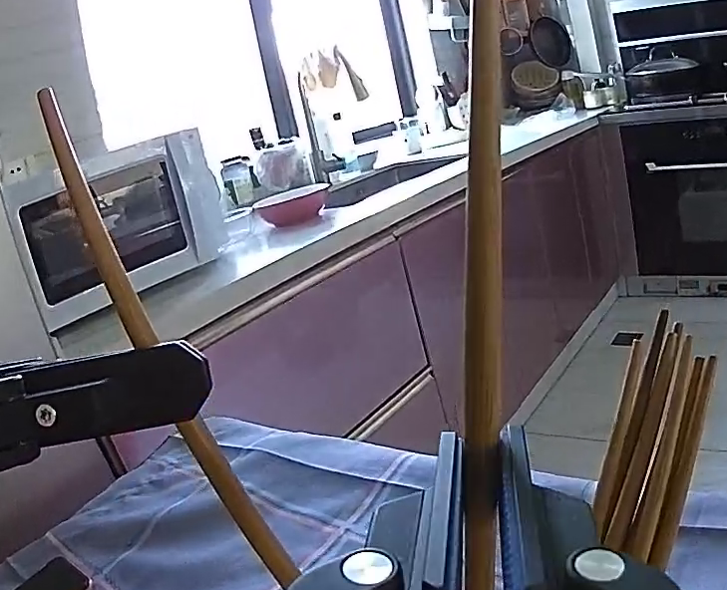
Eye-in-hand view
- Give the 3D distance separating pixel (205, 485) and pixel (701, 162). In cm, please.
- 212.8 cm
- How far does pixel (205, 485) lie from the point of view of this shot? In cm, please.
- 53.8 cm
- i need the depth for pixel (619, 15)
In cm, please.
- 236.0 cm
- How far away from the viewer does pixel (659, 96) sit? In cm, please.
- 214.6 cm
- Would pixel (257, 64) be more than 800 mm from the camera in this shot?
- yes
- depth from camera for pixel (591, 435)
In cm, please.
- 163.5 cm
